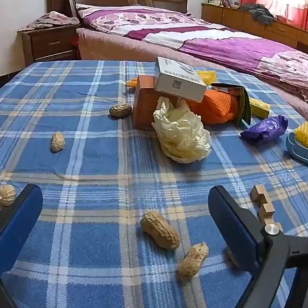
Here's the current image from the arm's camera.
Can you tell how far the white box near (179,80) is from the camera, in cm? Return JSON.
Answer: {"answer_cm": 19.3}
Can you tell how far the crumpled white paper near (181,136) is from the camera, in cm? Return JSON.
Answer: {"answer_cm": 18.4}
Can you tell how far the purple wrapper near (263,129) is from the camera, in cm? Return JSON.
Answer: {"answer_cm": 21.0}
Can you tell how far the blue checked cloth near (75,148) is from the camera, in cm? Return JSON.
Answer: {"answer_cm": 21.1}
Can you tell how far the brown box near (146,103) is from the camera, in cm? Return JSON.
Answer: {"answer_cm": 22.6}
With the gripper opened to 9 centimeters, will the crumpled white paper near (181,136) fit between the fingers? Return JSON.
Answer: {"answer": true}
